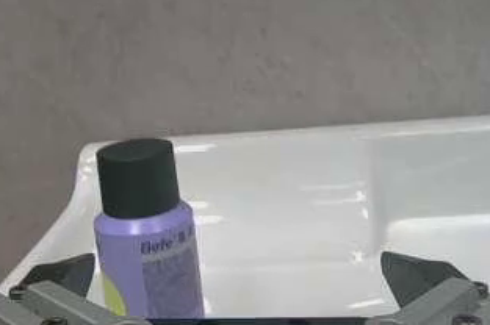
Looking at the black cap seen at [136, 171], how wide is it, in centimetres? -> 3.2 centimetres
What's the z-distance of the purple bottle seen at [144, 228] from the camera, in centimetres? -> 25.8 centimetres
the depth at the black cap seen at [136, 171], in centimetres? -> 25.9 centimetres
